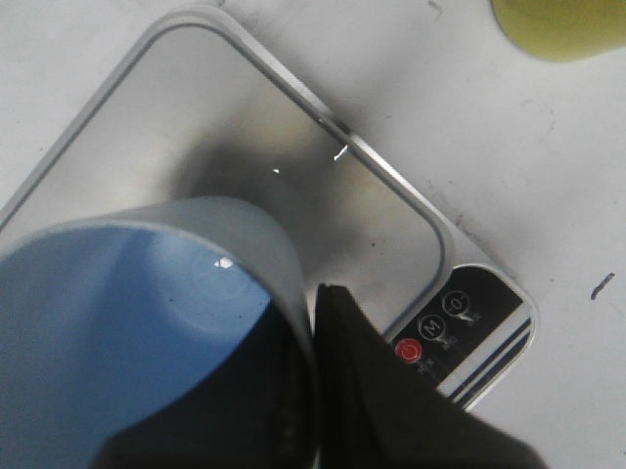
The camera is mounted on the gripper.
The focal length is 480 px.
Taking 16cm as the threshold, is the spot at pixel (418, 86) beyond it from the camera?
Yes.
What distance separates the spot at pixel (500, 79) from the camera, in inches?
8.2in.
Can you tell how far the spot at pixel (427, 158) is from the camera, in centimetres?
21.4cm.
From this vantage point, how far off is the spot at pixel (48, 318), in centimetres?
13.1cm.
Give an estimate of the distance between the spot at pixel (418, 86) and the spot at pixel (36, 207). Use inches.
6.3in.
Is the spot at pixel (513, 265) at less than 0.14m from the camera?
No.
